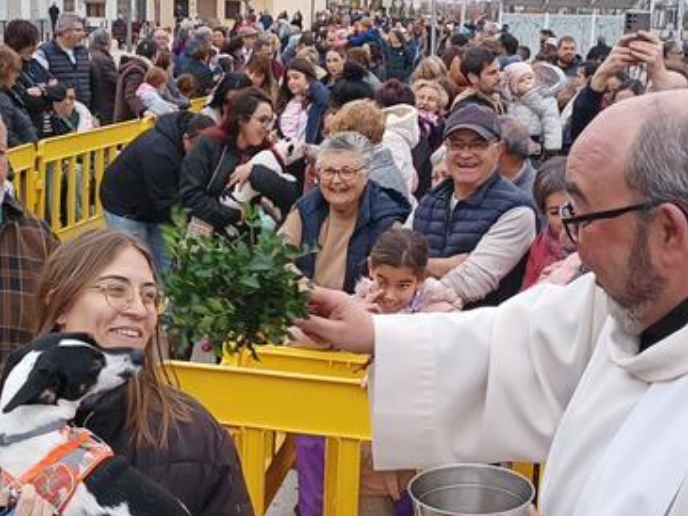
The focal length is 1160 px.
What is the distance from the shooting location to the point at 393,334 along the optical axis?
9.59ft

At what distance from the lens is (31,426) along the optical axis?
207 centimetres

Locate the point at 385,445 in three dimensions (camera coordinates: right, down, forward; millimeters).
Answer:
(104, 475, 2944)

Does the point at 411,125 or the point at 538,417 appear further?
the point at 411,125

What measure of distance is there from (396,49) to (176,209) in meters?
23.7

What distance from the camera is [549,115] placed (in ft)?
35.1

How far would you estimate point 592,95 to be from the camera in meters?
9.63

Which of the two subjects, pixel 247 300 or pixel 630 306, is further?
pixel 247 300

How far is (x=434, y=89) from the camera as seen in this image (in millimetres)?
9762

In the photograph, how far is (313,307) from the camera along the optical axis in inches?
120

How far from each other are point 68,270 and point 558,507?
44.9 inches

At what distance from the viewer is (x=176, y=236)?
3.02 metres

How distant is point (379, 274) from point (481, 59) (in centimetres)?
655

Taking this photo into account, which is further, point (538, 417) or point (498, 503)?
point (538, 417)

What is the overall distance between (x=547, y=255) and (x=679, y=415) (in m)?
3.23

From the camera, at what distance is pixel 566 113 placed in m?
10.7

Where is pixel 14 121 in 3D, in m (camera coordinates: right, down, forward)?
(-2.61, -1.08, 9.12)

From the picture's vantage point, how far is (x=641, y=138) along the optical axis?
2020 millimetres

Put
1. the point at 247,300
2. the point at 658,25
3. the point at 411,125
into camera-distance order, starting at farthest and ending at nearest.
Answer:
the point at 658,25, the point at 411,125, the point at 247,300

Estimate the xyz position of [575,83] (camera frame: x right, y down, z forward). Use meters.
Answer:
(2.82, -2.12, 14.41)

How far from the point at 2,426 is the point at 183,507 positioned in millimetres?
418

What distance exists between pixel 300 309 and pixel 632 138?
1163 mm

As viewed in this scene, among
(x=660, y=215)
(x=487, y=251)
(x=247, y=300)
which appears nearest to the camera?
(x=660, y=215)
